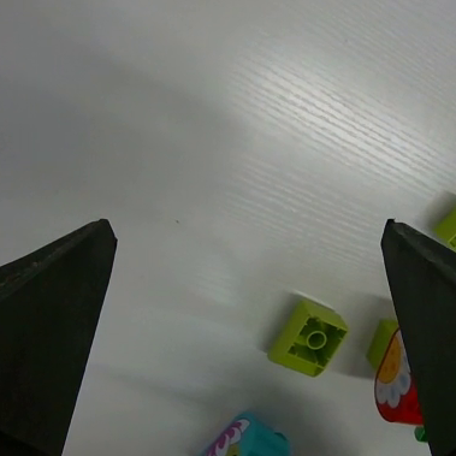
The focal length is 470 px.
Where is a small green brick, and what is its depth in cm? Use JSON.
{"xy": [305, 348], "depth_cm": 30.5}
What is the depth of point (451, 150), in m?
0.307
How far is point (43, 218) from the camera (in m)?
0.269
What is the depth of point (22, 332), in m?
0.094
